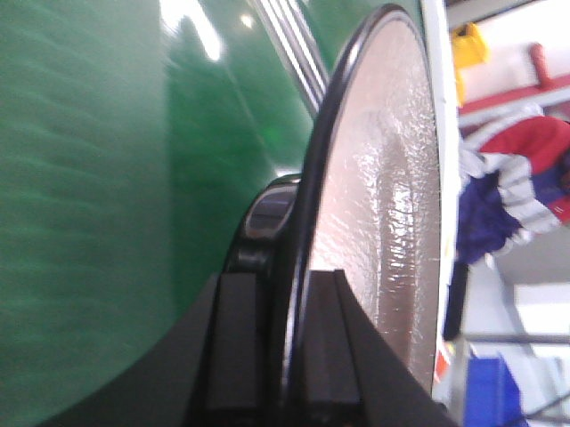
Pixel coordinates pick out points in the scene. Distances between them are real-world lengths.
distance the spot at (237, 394) to the spot at (177, 284): 24 cm.
sensor-to-spot at (415, 157) distance: 23 cm.
which nearer the spot at (66, 110) vs the spot at (177, 284): The spot at (66, 110).
Euclidean the spot at (21, 299)–the spot at (148, 179): 11 cm.
Distance (the spot at (66, 110), the spot at (367, 77)): 18 cm.
